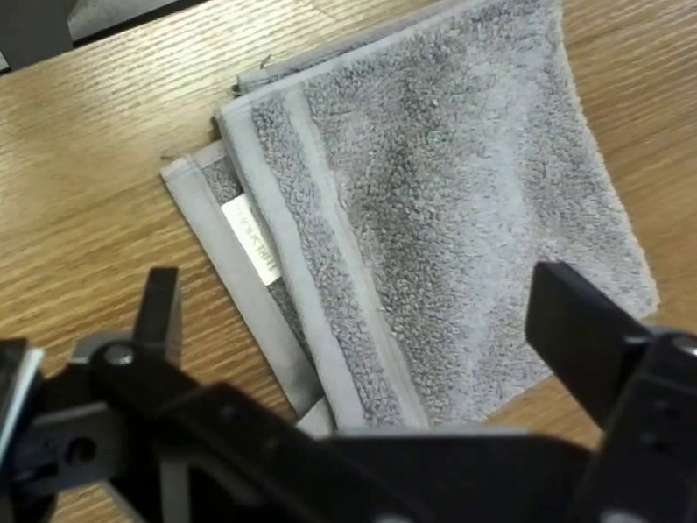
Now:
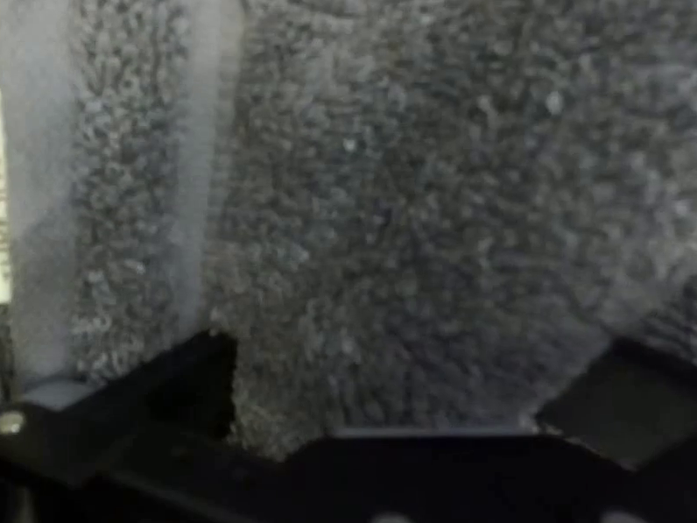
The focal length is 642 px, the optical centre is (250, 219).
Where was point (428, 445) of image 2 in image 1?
on the gripper
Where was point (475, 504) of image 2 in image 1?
on the gripper
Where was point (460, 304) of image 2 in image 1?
moved
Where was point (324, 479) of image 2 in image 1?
on the gripper
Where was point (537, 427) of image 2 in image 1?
on the gripper
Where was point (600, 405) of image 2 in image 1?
on the gripper
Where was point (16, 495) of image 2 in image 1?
on the gripper
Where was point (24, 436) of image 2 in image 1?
on the gripper
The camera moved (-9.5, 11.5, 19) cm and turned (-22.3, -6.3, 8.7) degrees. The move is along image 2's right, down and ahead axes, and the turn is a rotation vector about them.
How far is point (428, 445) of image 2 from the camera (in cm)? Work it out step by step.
In image 1: it moves with the camera, so can't triangulate
Estimated depth ≈ 9.2 cm
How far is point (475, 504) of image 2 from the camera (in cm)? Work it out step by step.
In image 1: it moves with the camera, so can't triangulate
Estimated depth ≈ 8.2 cm
